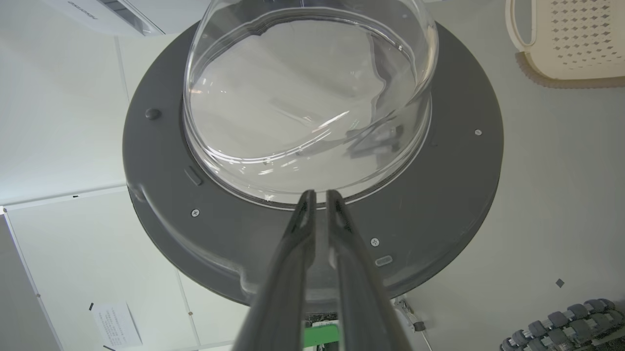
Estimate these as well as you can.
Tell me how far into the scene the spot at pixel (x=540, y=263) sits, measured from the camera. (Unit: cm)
44 centimetres.
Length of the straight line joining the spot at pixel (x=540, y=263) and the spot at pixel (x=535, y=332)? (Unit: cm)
13 centimetres.
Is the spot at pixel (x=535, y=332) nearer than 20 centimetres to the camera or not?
No.
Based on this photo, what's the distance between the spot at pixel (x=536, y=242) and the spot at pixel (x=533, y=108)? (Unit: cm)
28 centimetres.
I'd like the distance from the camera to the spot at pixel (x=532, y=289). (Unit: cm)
45 centimetres.
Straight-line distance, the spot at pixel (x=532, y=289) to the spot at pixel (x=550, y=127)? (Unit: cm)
32 centimetres.
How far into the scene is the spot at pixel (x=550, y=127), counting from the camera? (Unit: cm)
46 centimetres.
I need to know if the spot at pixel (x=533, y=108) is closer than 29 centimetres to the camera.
No.
